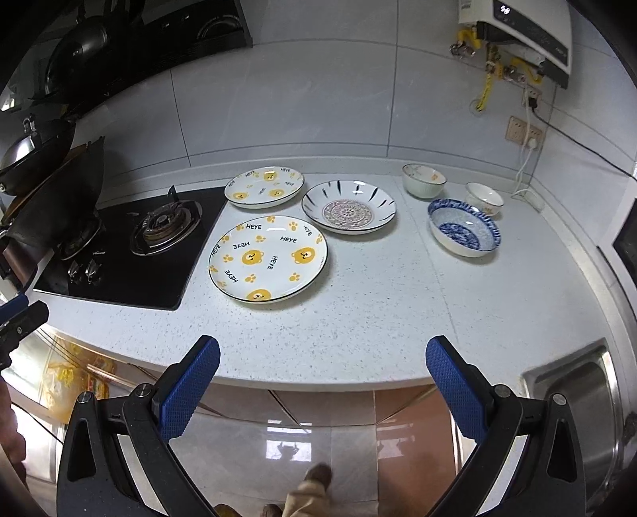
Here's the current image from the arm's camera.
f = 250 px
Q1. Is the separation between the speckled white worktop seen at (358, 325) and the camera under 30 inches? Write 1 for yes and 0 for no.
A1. 1

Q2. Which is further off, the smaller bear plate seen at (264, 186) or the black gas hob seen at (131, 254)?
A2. The smaller bear plate lies farther out.

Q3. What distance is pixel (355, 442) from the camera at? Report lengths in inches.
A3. Estimated at 30.6 inches.

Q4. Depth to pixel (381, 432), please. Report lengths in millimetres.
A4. 693 millimetres or so.

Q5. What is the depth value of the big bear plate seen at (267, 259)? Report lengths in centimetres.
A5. Depth: 38.4 centimetres.

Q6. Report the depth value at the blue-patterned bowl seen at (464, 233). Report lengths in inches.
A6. 17.1 inches or so.

